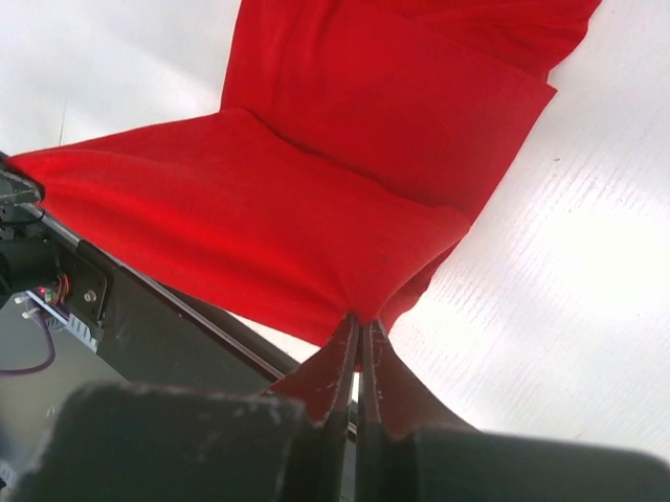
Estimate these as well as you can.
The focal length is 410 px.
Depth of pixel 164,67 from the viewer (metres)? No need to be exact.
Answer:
~0.35 meters
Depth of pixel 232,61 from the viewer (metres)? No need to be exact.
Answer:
~0.31 meters
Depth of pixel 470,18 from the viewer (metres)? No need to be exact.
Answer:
~0.25 meters
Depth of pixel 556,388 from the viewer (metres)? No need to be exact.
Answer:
~0.33 meters
